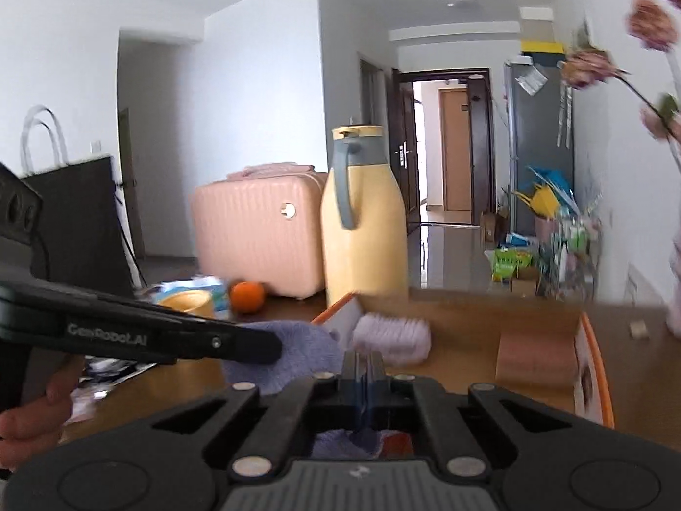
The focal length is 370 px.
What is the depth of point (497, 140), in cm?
415.6
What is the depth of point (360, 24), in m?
3.168
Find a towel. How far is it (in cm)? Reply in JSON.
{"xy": [392, 337], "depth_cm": 45.8}
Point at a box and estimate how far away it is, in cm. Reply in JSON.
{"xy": [595, 361], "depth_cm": 30.5}
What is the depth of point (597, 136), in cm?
173.8
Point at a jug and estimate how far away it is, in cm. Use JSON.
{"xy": [365, 224], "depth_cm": 54.1}
